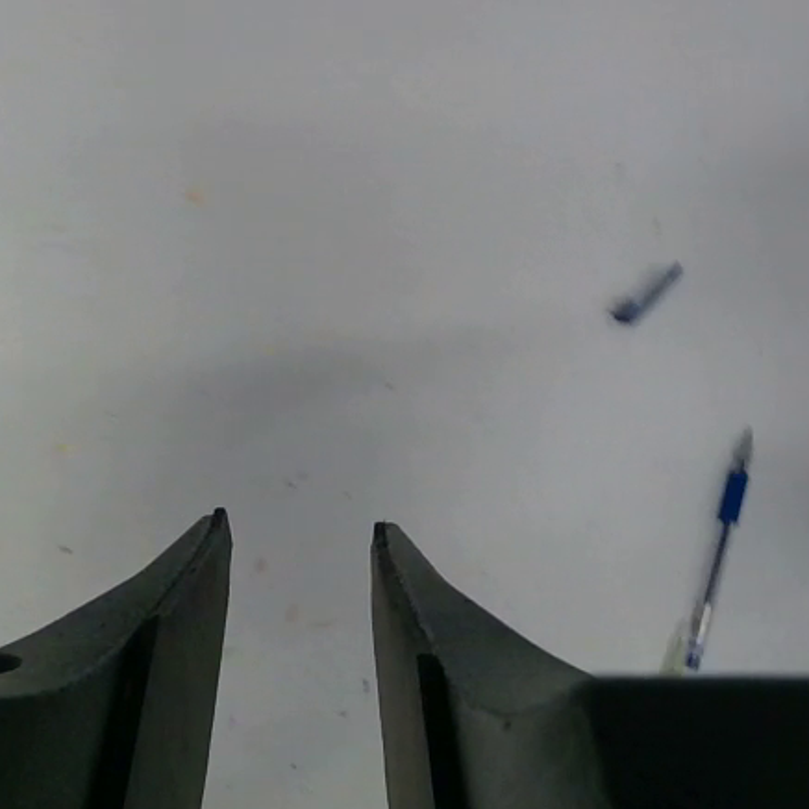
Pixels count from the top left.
How far away is the blue pen at column 737, row 476 from the hand's fingertips?
Around 13.5 inches, I'd say.
